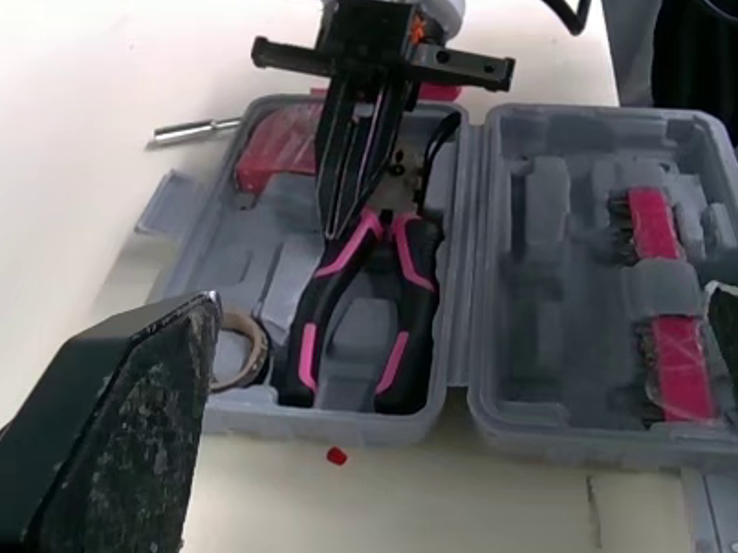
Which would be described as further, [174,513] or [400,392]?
[400,392]

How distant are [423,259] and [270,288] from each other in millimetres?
64

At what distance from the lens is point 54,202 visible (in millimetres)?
367

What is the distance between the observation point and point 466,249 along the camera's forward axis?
29.8 cm

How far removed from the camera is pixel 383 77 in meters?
0.311

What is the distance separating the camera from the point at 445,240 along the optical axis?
0.304 meters

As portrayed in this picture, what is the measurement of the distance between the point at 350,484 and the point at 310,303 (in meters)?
0.073

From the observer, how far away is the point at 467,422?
26.0 cm

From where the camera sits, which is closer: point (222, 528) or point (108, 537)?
point (108, 537)

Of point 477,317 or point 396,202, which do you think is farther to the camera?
point 396,202

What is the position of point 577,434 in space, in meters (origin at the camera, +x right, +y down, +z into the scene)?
(0.068, 0.051, 0.234)

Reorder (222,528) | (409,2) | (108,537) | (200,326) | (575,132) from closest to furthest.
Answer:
1. (108,537)
2. (200,326)
3. (222,528)
4. (409,2)
5. (575,132)

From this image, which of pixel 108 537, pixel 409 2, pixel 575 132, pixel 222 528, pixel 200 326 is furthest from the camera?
pixel 575 132

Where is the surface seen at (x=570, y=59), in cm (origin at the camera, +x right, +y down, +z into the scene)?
(12.3, -13.2, 43.1)

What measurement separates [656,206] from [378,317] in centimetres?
13.1

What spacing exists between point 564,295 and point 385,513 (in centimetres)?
11.1

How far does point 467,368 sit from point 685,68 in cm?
79.4

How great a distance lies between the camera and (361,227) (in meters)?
0.313

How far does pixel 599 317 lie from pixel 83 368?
236 millimetres

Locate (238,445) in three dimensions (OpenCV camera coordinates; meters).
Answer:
(-0.045, 0.059, 0.259)

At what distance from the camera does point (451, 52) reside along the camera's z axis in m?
0.304

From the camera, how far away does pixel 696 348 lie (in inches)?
10.08

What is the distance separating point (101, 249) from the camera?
338mm
